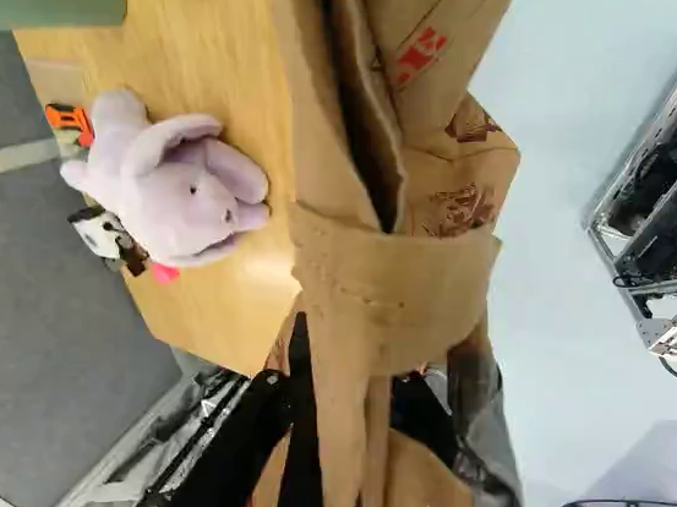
Please tell me the depth of the plush lavender toy as seen from the camera. (in mm)
Answer: 335
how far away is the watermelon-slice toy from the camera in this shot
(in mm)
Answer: No watermelon-slice toy in view.
